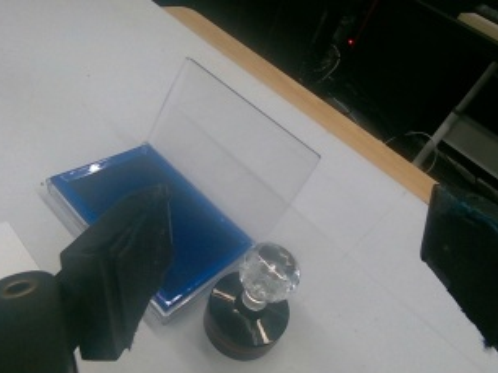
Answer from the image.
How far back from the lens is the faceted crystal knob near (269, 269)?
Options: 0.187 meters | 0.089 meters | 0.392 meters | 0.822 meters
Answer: 0.187 meters
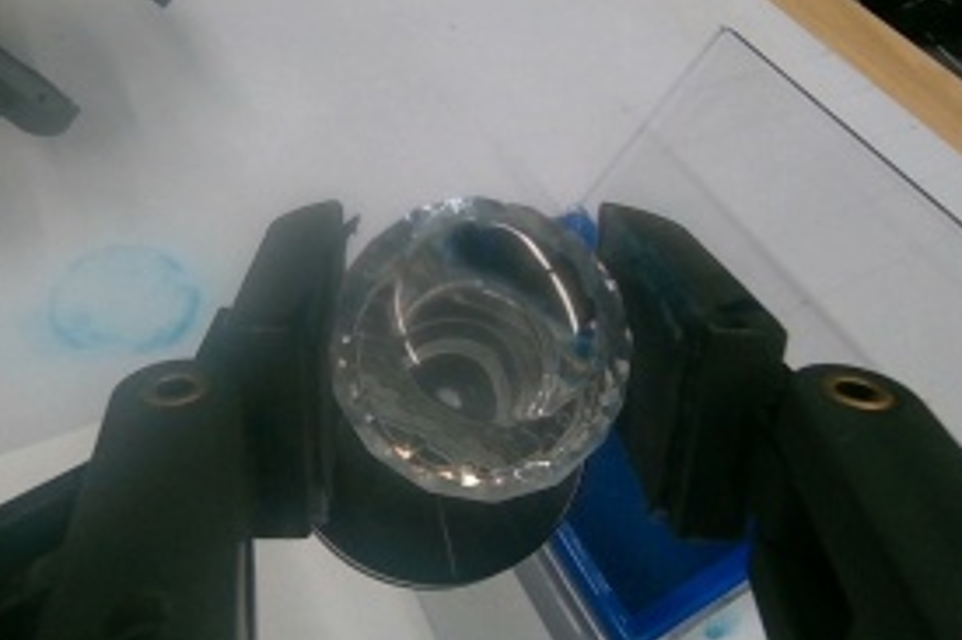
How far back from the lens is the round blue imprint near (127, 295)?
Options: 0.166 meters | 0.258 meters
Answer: 0.258 meters
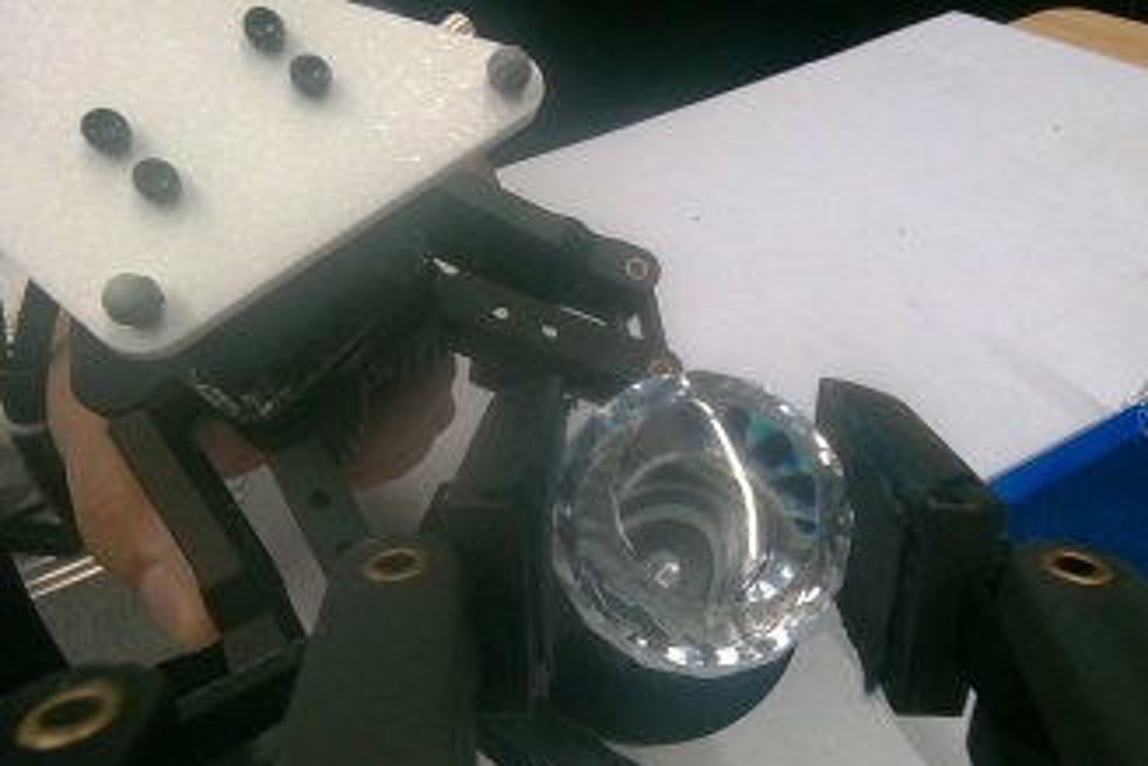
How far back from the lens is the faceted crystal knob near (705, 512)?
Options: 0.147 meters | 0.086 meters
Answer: 0.086 meters
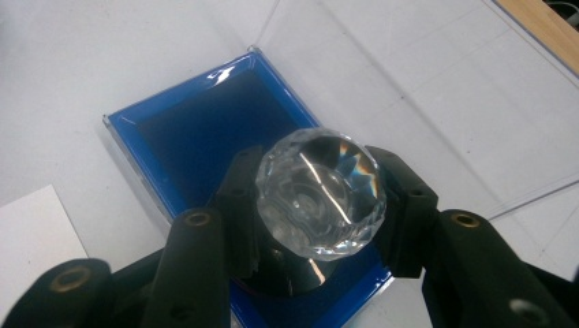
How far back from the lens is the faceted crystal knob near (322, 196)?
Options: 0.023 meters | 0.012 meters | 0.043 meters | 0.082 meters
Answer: 0.082 meters
